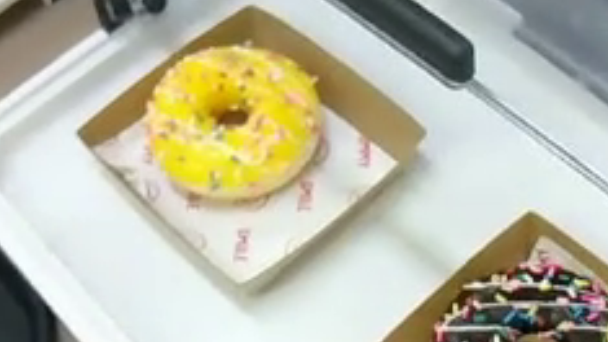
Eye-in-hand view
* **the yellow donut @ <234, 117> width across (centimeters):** 9
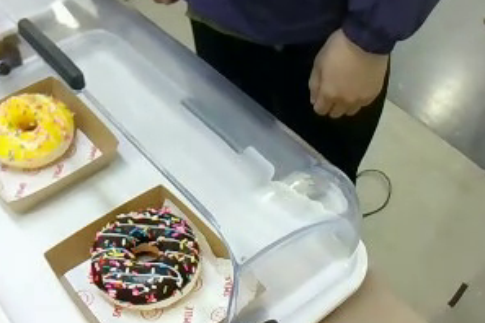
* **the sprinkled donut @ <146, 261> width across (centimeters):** 9
